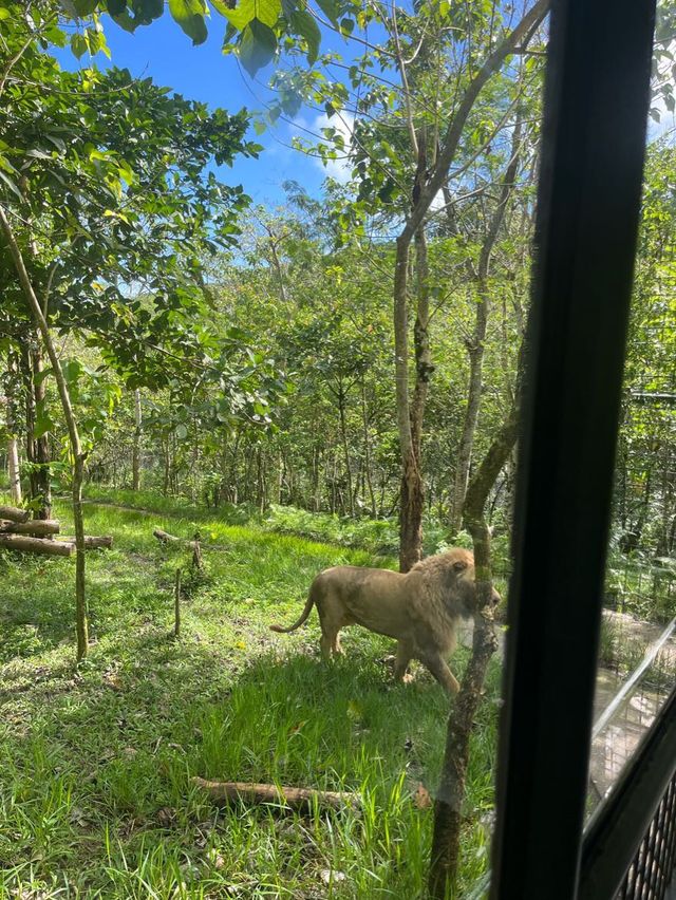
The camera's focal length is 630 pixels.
**Say which is more distant from the camera: the point at x=145, y=256 or the cut log on ground seen at x=277, y=794.**
The point at x=145, y=256.

**closest to cam between the point at x=86, y=212 and the point at x=611, y=110?**
The point at x=611, y=110.

**How far does the point at x=0, y=126 lie from the point of view of this shot in m?**
4.72 metres.

**How long would a straight line from the cut log on ground seen at x=277, y=794 to the point at x=611, y=110 be in m?**
4.24 metres.

